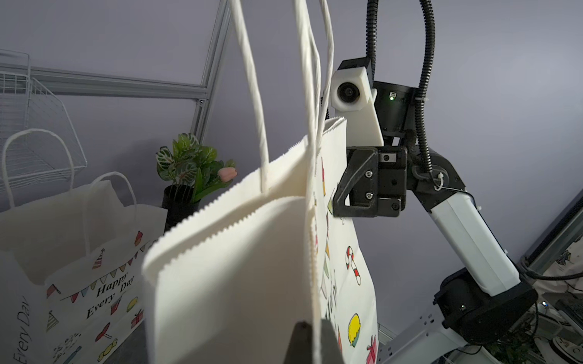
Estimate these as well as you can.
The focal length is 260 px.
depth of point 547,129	0.56 m.
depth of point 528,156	0.58 m.
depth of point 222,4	0.77 m.
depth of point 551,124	0.55 m.
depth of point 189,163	0.68 m.
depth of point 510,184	0.60 m.
